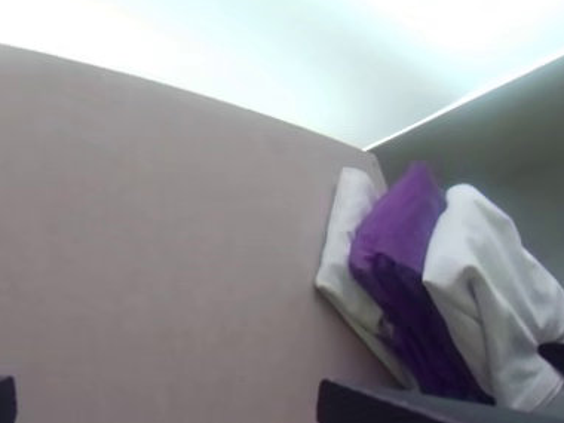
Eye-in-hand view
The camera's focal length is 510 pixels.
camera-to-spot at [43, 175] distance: 323 mm
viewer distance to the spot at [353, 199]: 645 mm
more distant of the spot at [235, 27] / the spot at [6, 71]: the spot at [235, 27]
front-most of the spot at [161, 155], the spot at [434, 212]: the spot at [161, 155]
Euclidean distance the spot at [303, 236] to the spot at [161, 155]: 201 mm
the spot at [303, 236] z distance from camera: 566 mm
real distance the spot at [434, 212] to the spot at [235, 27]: 332 mm
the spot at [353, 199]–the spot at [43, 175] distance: 409 mm
